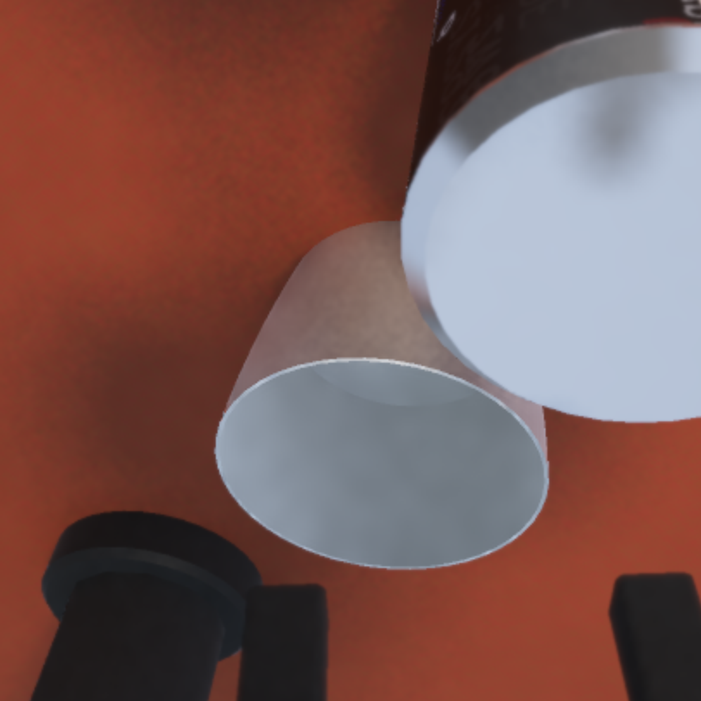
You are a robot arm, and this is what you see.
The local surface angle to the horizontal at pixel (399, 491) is 83 deg.
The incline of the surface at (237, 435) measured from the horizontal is 86 deg.
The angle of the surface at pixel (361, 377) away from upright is 90 deg.
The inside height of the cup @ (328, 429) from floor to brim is 2.2 inches.
